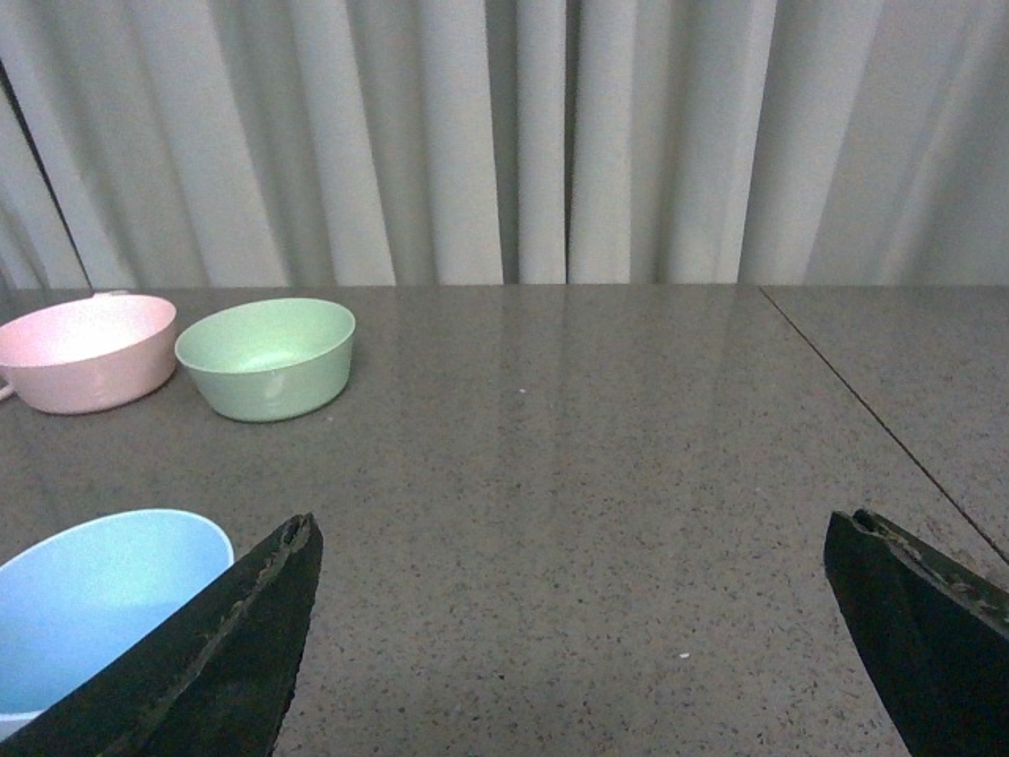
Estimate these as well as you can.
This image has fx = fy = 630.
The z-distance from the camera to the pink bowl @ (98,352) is forty-eight centimetres.
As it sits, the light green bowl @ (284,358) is five centimetres tall.
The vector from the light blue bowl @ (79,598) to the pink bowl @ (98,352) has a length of thirty-three centimetres.
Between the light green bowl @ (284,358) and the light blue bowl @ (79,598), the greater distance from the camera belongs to the light green bowl.
